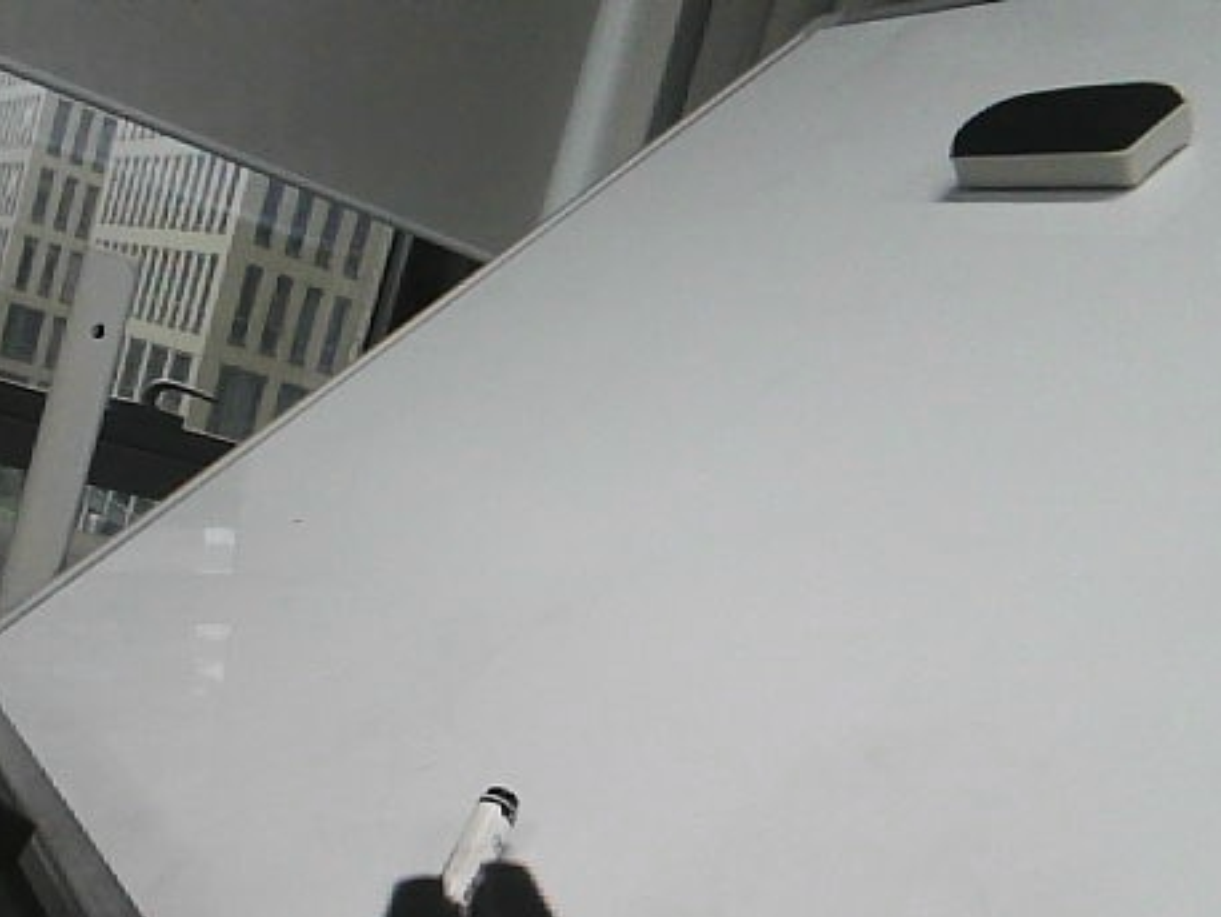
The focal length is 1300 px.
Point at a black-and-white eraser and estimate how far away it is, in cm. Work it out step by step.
Position in the image: (1070, 137)
Edges: (955, 137), (1187, 137)
Size in the image = 1187 - 955 = 232 px
True size ≈ 11.7 cm
Distance from the camera = focal length × true size / size in the image = 1300 × 11.7 / 232 = 65.6 cm
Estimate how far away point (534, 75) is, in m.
1.832
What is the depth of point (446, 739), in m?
0.559
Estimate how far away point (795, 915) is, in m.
0.403
